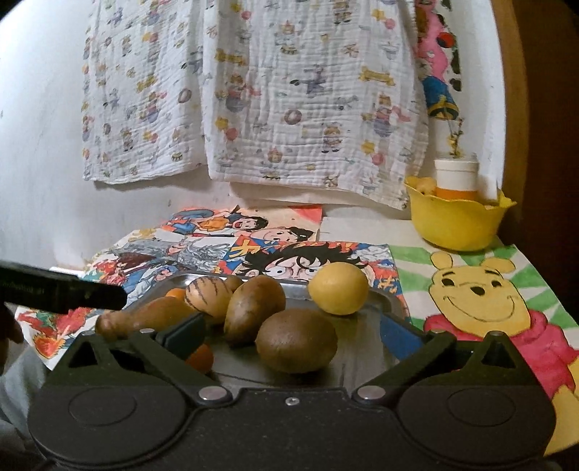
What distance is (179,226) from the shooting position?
21.85 inches

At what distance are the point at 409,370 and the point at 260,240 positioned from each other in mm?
432

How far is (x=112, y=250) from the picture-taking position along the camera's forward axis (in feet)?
1.408

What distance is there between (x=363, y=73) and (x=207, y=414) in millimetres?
559

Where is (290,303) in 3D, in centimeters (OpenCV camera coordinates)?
(-0.2, 6.2, 30.8)

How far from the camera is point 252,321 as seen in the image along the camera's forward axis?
0.234 m

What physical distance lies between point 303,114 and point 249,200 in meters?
0.233

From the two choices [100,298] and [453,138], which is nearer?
[100,298]

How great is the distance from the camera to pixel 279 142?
0.528 meters

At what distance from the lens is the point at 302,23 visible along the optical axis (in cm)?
41.2

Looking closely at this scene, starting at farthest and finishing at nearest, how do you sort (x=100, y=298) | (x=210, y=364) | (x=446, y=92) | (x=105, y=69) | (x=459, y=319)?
(x=105, y=69)
(x=446, y=92)
(x=459, y=319)
(x=210, y=364)
(x=100, y=298)

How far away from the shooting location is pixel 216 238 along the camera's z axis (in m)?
0.500

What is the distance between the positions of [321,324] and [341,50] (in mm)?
510

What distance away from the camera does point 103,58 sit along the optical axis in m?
0.502

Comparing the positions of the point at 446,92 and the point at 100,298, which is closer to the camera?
the point at 100,298

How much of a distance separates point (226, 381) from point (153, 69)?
718 mm

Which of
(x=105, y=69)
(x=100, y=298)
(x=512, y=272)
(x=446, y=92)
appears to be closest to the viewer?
(x=100, y=298)

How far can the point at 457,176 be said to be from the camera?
0.365 metres

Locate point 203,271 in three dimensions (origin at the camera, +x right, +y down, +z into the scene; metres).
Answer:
(-0.124, 0.029, 0.360)

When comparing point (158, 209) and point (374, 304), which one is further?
point (158, 209)

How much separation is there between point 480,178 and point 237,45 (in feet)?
1.818

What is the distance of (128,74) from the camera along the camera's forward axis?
52.1cm

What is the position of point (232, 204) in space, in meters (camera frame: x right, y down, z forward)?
(-0.145, -0.109, 0.639)
